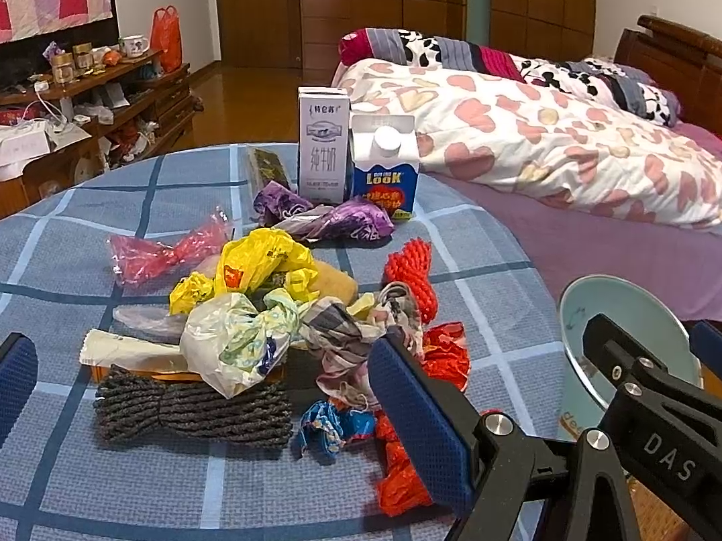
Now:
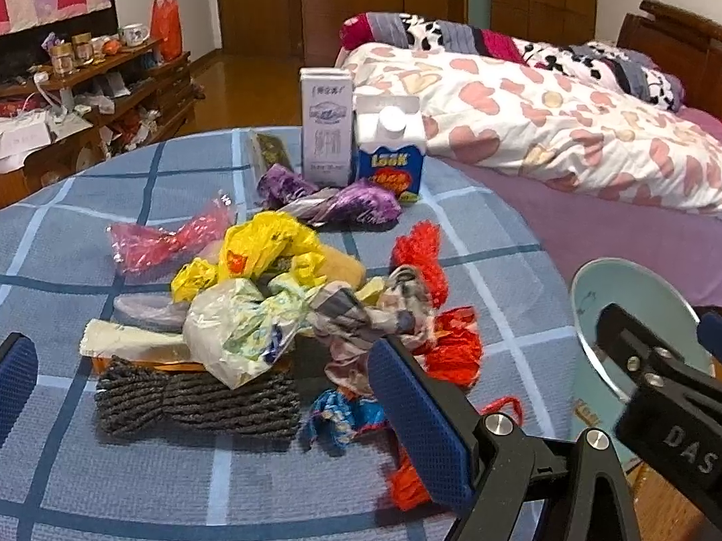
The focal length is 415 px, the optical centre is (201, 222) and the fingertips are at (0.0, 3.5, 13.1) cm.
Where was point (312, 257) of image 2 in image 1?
[305, 273]
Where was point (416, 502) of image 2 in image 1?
[403, 508]
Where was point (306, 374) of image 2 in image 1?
[298, 386]
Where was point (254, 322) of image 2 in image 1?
[249, 334]
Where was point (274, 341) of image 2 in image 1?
[267, 353]
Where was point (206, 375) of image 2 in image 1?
[202, 384]
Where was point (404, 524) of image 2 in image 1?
[390, 530]
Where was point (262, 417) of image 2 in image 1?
[254, 426]
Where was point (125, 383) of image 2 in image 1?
[124, 392]
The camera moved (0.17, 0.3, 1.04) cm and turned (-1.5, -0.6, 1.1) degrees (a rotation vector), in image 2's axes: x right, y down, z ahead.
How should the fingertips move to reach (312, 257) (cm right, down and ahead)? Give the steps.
Same point in image 1: (305, 273)
Lens distortion: small
Without the rotation = (305, 273) rotated by (1.5, 0.6, -1.1) degrees = (310, 260)
Parallax in y = 260 − 257 = 3 px, too small to triangulate
Depth by eye ≈ 27.5 cm
Right of the camera ≈ 7.5 cm
Down from the camera ≈ 2.4 cm
Offset = (right, down, depth) − fingertips = (7.5, 2.4, 27.5) − (0.0, 3.5, 13.1) = (7.5, -1.1, 14.4) cm
Between the fingers? no
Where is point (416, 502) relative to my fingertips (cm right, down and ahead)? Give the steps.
Same point in image 1: (403, 508)
Lens distortion: too large to triangulate
Depth by eye ≈ 15.2 cm
Right of the camera ≈ 10.8 cm
Down from the camera ≈ 14.1 cm
Offset = (right, down, depth) − fingertips = (10.8, 14.1, 15.2) − (0.0, 3.5, 13.1) = (10.8, 10.6, 2.1) cm
Between the fingers? no
